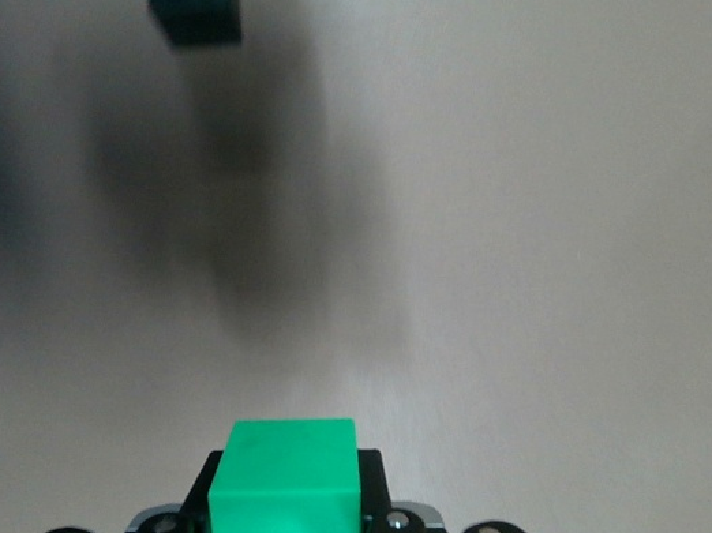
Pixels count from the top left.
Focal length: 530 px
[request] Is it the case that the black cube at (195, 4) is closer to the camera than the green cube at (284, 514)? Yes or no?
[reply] no
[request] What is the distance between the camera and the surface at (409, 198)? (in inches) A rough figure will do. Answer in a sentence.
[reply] Measured from the camera, the surface at (409, 198) is 10 inches away.
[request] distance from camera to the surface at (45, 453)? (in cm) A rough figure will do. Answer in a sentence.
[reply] From the lens, the surface at (45, 453) is about 25 centimeters away.
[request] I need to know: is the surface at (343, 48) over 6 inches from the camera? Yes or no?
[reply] yes
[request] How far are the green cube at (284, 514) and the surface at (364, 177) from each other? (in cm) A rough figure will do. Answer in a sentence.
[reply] In the real scene, the green cube at (284, 514) and the surface at (364, 177) are separated by 17 centimeters, point to point.
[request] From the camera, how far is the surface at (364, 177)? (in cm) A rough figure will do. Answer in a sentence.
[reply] Relative to the camera, the surface at (364, 177) sits at a depth of 26 centimeters.
